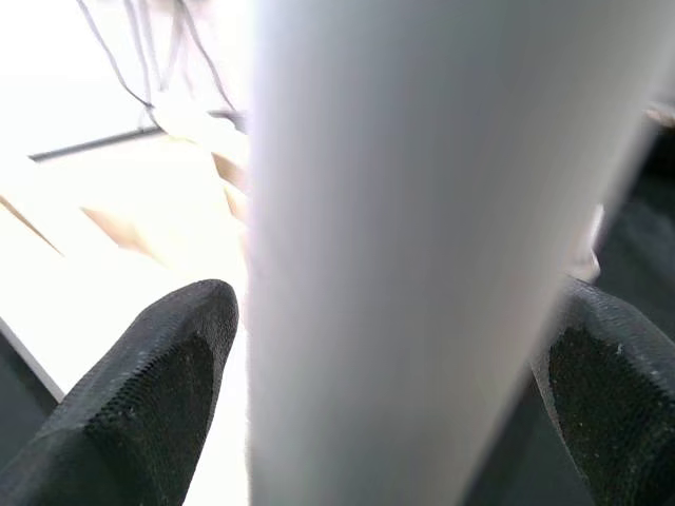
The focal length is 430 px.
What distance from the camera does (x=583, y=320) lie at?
0.08 m

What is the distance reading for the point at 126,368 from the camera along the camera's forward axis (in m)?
0.06

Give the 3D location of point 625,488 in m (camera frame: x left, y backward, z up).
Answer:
(-0.044, -0.065, -0.036)

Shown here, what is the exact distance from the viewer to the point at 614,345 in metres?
0.07

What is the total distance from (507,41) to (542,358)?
0.06 meters

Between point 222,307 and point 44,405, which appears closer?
point 222,307

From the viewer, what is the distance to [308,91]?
0.191 feet

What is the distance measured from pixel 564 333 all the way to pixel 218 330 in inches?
2.59

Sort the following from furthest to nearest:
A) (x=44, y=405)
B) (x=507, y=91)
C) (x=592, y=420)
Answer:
(x=44, y=405) → (x=592, y=420) → (x=507, y=91)

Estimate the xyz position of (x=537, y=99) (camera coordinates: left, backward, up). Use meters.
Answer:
(-0.024, -0.051, 0.018)

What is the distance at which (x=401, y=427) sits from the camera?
0.07 metres

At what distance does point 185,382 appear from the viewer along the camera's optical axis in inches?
2.83

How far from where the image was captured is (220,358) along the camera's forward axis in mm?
86

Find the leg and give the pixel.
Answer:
(422, 253)

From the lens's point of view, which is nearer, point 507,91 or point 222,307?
point 507,91

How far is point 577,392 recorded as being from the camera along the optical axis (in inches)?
3.00
